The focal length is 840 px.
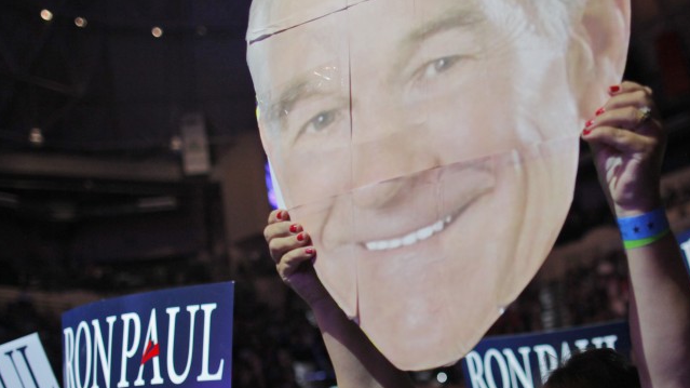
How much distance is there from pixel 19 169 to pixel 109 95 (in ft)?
12.3

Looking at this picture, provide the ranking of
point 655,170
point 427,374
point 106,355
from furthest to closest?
1. point 427,374
2. point 106,355
3. point 655,170

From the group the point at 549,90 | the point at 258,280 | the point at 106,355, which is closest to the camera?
the point at 549,90

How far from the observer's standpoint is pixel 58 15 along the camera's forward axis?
1560cm

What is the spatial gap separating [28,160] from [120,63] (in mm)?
4574

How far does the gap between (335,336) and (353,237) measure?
11.2 inches

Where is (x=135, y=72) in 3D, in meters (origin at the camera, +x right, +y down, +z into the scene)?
(-3.90, -2.27, 16.35)

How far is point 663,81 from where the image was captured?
16977mm

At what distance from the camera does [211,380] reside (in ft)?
8.04

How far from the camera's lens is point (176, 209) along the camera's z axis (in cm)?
2137

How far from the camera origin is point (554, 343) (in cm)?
305

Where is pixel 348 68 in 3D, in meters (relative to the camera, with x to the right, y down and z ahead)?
(0.01, -0.29, 1.96)

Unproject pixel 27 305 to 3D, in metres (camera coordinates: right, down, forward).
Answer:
(-5.85, 2.07, 16.32)

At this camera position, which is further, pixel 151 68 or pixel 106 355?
pixel 151 68

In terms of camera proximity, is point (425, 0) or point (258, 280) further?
point (258, 280)

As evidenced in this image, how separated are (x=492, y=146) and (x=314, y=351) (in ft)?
43.9

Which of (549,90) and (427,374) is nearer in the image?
(549,90)

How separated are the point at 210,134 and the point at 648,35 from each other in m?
8.93

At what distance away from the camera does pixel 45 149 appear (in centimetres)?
1969

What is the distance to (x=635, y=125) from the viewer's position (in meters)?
1.20

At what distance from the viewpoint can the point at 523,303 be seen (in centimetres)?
1439

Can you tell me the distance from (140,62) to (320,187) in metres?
14.9

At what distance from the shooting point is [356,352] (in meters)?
1.65
